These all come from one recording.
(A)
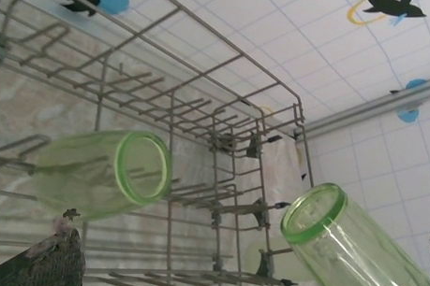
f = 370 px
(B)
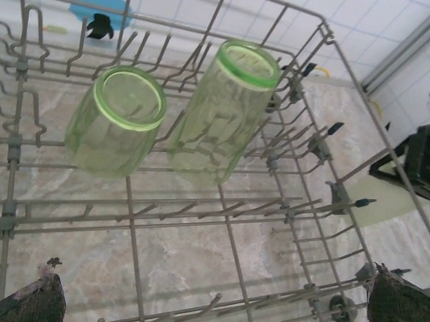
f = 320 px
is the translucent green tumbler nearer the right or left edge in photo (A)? Right
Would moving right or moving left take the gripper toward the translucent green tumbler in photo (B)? Left
